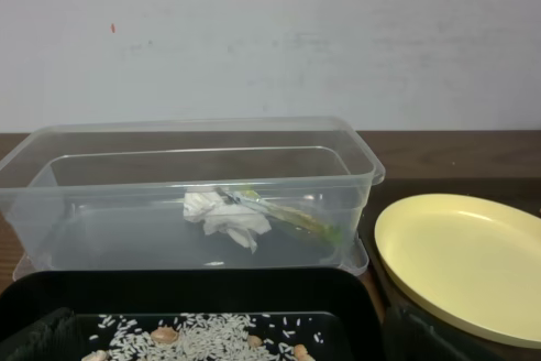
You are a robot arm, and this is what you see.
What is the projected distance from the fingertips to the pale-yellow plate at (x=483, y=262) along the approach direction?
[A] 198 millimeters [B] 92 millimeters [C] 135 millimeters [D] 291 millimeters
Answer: A
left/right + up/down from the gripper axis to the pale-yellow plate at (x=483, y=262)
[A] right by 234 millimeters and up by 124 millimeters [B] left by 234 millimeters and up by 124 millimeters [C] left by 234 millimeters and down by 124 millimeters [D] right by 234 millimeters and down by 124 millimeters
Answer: D
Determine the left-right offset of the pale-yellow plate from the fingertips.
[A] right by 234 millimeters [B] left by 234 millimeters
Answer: A
